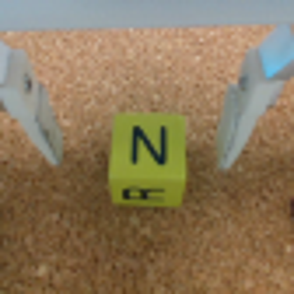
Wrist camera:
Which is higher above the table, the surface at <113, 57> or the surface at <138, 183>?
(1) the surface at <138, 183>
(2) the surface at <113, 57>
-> 1
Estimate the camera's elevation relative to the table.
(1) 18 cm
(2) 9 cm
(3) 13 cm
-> 1
